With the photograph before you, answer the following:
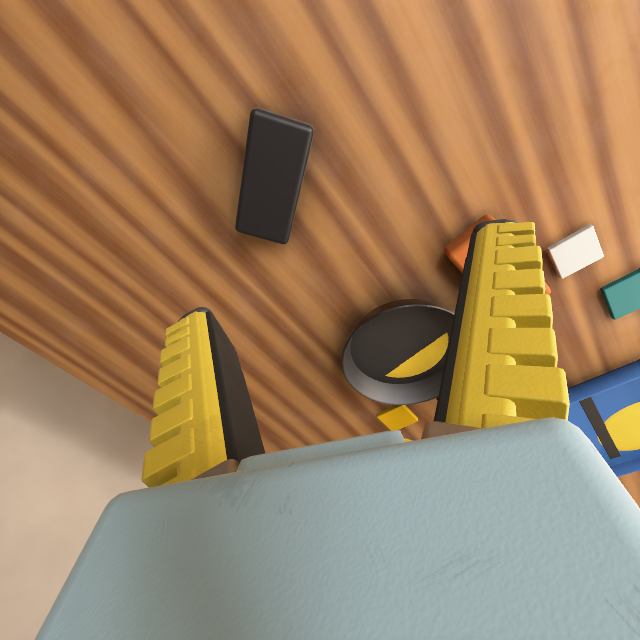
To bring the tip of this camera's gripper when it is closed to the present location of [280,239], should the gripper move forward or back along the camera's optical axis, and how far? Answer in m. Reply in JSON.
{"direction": "forward", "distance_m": 0.222}

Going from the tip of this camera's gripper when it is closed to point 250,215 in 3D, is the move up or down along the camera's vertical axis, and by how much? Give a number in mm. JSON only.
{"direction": "up", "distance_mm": 100}

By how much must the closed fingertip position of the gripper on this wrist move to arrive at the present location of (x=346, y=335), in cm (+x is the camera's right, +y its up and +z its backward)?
(3.0, -3.2, -33.1)

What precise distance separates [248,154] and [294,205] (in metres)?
0.063

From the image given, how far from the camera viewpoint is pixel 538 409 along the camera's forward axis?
60mm

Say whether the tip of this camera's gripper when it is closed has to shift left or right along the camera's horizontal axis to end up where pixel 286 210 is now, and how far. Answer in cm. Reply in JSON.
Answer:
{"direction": "left", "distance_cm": 4.3}

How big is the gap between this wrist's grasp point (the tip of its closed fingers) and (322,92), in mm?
263

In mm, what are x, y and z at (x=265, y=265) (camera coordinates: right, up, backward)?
(-68, 68, -411)

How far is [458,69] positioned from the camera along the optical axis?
296 millimetres

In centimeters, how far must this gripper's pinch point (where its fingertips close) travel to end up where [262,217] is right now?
24.1

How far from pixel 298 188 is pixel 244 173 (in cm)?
5.4

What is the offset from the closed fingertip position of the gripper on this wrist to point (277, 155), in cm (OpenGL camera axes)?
(-4.8, 14.7, -17.4)

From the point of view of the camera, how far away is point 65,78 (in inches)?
12.08

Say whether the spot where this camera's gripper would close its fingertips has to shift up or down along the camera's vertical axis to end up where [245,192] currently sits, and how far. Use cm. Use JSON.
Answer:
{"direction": "up", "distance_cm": 11.9}

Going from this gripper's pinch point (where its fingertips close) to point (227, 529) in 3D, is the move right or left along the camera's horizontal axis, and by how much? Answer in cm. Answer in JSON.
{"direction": "left", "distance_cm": 2.1}

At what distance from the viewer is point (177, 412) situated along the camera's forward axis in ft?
0.294

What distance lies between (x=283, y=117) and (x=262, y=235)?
0.372 ft

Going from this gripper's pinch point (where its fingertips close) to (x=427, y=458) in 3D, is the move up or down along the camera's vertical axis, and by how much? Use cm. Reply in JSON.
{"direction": "down", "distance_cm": 2.9}

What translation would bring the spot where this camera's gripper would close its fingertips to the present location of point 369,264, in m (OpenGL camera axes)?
(0.053, 0.059, -0.267)

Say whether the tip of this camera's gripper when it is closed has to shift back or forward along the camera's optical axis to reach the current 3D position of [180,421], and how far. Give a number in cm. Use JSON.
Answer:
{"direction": "back", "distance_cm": 5.4}
